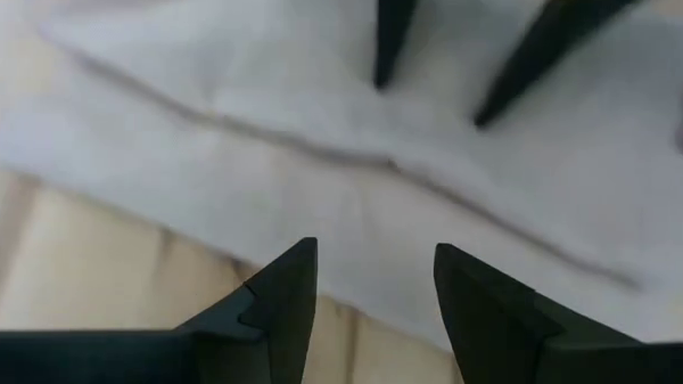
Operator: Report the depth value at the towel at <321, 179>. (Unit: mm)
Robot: 140
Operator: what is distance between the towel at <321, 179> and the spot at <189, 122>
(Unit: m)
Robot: 0.055
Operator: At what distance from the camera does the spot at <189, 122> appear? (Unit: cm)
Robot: 14.1
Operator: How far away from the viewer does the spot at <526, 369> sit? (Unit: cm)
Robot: 6.3
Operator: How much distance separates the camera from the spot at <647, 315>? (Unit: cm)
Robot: 13.7
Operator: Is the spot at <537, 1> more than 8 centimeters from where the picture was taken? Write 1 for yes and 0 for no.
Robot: 1
